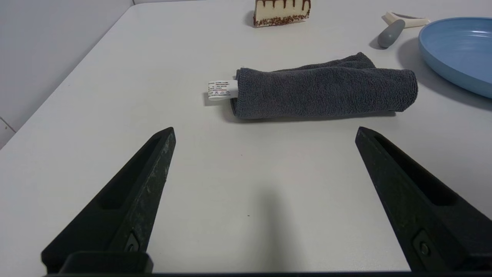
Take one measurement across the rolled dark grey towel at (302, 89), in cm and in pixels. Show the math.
Real size: about 20.4 cm
Endpoints: (209, 99), (415, 78)
Apparent size = sqrt((415 - 209)^2 + (99 - 78)^2) = 207 px
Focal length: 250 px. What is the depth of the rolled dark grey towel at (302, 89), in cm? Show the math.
Distance = focal length * real size / apparent size = 250 * 20.4 / 207 = 24.6 cm
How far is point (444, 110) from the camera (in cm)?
25.5
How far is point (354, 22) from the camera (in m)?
0.420
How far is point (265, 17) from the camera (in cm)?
41.1
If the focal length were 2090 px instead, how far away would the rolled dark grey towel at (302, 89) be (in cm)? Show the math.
Distance = focal length * real size / apparent size = 2090 * 20.4 / 207 = 206.0 cm
